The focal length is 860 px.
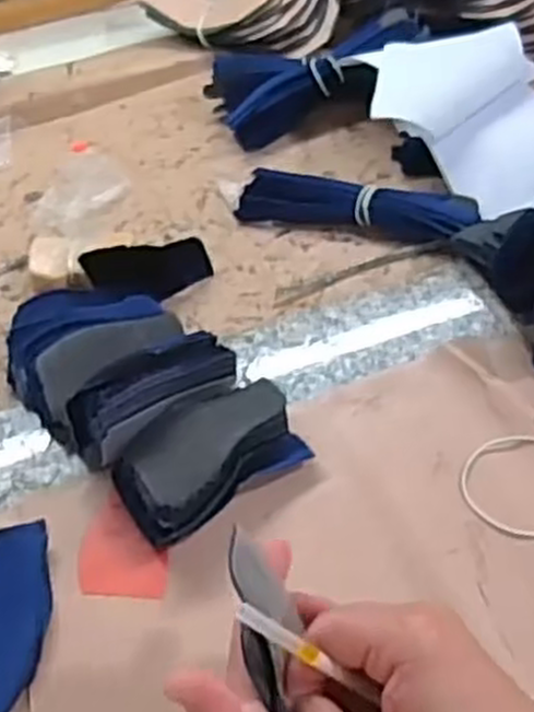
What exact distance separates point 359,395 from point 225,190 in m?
0.28

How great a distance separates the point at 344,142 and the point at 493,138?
0.474 feet

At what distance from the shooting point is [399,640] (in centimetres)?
34.4

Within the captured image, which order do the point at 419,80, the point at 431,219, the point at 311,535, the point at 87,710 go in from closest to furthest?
the point at 87,710, the point at 311,535, the point at 431,219, the point at 419,80

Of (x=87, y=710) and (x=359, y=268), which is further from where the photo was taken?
(x=359, y=268)

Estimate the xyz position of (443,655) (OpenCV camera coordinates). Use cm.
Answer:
(6.8, 11.3, 33.8)

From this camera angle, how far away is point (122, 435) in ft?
1.68

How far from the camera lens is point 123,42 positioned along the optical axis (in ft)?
3.16

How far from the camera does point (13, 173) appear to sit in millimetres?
823

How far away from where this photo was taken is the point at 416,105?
70.4cm

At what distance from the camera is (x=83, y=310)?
0.62 metres

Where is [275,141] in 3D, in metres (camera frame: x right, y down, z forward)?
(0.008, -0.202, 0.794)

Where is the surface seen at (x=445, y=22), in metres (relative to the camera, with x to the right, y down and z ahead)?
(0.182, -0.341, 0.838)

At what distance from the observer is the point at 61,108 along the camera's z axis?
877mm

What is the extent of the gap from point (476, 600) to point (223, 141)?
504 mm

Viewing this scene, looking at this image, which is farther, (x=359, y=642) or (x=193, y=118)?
(x=193, y=118)

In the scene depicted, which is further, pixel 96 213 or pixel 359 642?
pixel 96 213

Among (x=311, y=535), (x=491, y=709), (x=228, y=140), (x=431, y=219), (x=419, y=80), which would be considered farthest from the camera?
(x=228, y=140)

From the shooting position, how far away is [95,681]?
0.46 m

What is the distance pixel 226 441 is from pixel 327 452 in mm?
63

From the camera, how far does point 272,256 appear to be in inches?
27.23

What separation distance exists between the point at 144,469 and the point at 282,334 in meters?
0.15

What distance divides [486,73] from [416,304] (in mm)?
271
